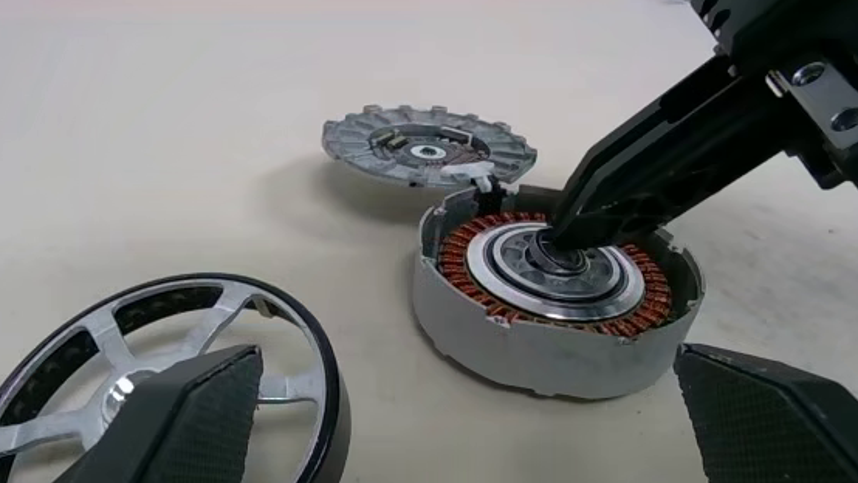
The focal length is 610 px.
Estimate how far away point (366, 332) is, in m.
0.20
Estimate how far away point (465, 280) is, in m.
0.19
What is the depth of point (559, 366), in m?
0.17
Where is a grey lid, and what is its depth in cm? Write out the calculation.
Position in the image: (400, 144)
Endpoints: (322, 135), (535, 158)
Apparent size = √((535 − 322)² + (158 − 135)²) = 214 px
Real size ≈ 8.8 cm
Depth = focal length × real size / apparent size = 610 × 8.8 / 214 = 25.1 cm
